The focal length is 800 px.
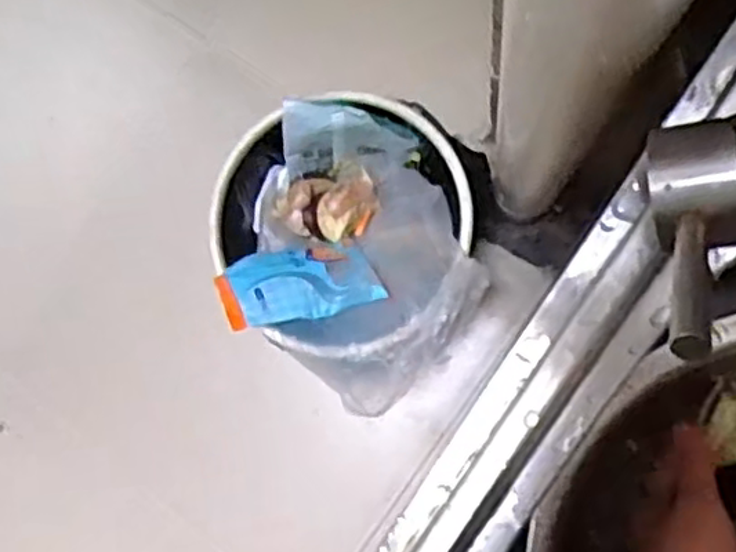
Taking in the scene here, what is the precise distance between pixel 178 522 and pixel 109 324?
31.1cm

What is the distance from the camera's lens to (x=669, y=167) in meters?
0.27

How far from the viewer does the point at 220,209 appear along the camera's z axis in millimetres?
802

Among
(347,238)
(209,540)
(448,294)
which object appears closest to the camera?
(448,294)

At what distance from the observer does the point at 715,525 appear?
1.318 ft

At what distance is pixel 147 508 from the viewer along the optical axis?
115.1 cm

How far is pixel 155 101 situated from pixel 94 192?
0.541 feet

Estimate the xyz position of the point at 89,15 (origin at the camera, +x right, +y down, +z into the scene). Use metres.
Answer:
(-0.405, -0.378, 1.140)

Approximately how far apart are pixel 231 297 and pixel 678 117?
1.650ft

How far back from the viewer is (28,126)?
114.5 cm

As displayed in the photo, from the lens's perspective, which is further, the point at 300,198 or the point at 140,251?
the point at 140,251

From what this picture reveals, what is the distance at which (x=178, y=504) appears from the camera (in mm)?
1151

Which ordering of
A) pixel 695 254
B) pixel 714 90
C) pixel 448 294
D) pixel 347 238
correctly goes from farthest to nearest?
pixel 347 238, pixel 448 294, pixel 714 90, pixel 695 254

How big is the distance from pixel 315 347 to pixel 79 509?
0.61m

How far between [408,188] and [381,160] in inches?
1.75

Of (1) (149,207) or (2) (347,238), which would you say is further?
(1) (149,207)

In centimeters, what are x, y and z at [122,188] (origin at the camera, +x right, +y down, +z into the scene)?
(-37.3, -13.3, 119.2)

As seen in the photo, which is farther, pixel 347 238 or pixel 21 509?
pixel 21 509

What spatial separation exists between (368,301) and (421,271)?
0.06 metres

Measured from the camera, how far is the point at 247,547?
44.67 inches

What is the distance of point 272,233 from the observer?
843mm

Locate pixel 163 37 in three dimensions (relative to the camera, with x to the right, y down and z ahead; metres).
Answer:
(-0.297, -0.346, 1.150)

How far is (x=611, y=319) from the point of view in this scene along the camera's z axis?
0.33 metres
